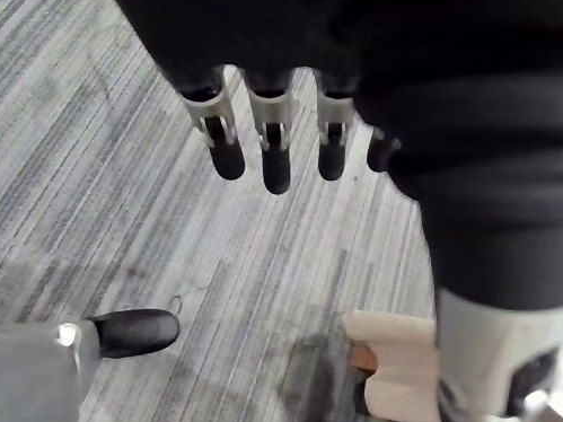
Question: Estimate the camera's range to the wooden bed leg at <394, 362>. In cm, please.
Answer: About 48 cm from the camera.

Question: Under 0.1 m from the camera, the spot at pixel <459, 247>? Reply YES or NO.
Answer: YES

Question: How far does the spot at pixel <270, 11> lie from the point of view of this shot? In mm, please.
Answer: Somewhere near 69 mm.

